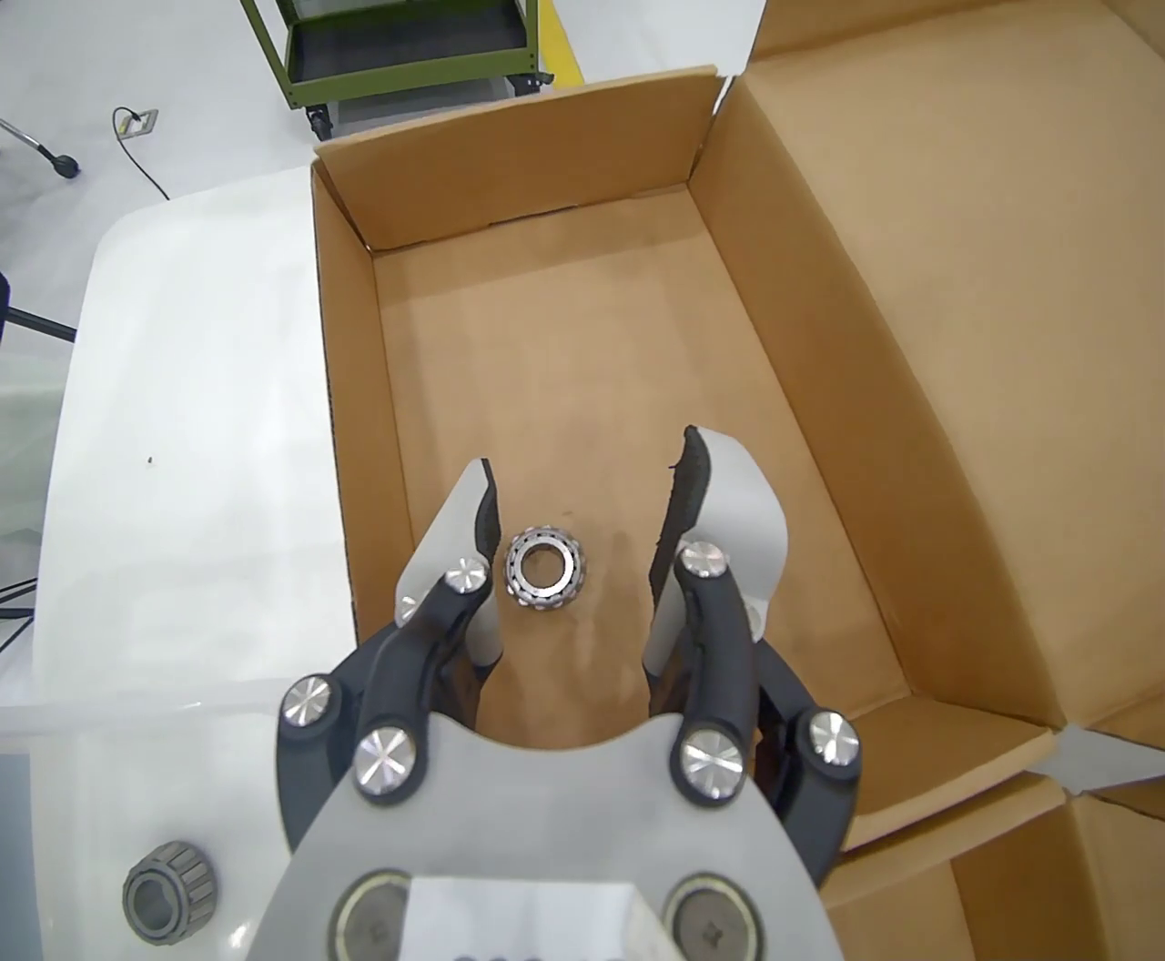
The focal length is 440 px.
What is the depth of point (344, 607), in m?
0.200
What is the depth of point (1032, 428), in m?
0.136
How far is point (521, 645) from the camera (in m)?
0.189
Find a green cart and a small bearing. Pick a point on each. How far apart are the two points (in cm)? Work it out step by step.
Green cart: pixel (346, 48), depth ≈ 102.3 cm
Small bearing: pixel (535, 539), depth ≈ 19.0 cm
Offset in the image plane ≈ 121.9 cm
Depth offset = 102.3 - 19.0 = 83.3 cm
Distance = sqrt(offset in the image plane^2 + depth offset^2) = sqrt(121.9^2 + 83.3^2) = 147.6 cm
